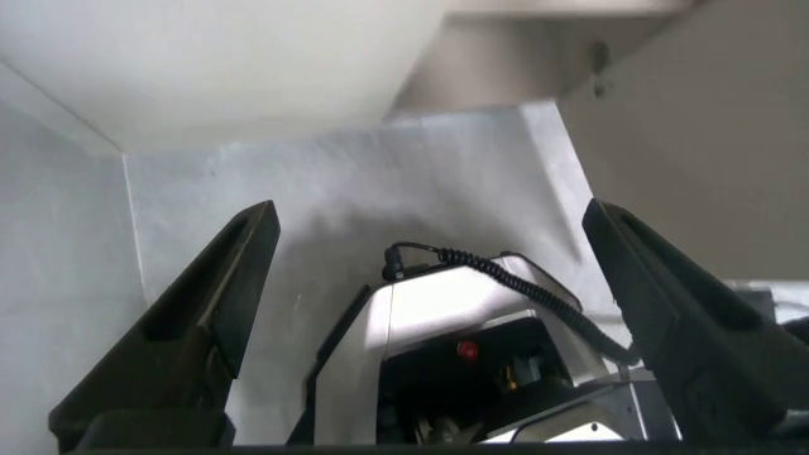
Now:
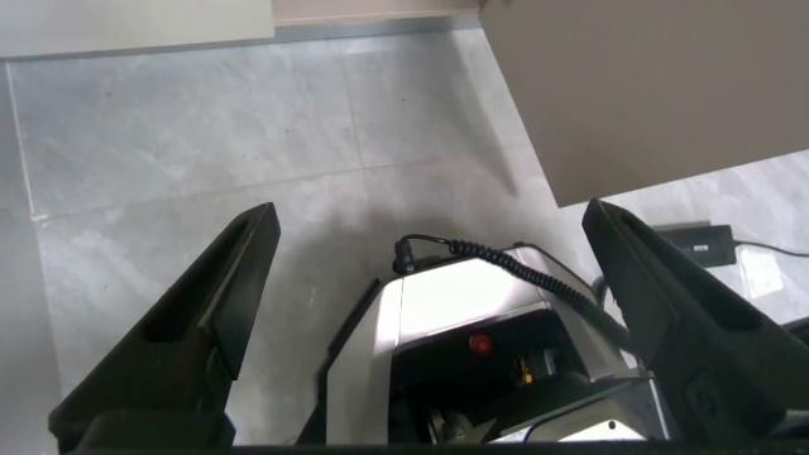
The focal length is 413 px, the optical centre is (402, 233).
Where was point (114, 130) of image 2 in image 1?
[212, 230]
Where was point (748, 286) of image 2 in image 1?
hidden
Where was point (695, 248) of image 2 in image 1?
hidden
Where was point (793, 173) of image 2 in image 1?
out of view
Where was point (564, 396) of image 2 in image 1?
on the gripper
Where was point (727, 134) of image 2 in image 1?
out of view
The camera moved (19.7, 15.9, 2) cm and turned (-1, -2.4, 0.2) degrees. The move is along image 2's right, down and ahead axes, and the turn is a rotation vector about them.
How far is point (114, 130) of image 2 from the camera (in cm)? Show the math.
Match in image 1: (212, 230)
Lens distortion: small
With the camera's turn undone = (212, 230) rotated by (1, 2.4, -0.2) degrees = (233, 224)
Shift in x = 233 - 114 = 119 px
Pixels from centre = 233 - 402 = -169 px
Depth = (focal length × move right - pixels from centre × move ahead) / shift = (413 × 19.7 - (-169) × 2) / 119 = (8136.1 - (-338)) / 119 = 8474.1 / 119 = 71.2 cm
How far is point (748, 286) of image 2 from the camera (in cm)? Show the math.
Match in image 1: hidden, so can't triangulate
Depth ≈ 99.7 cm
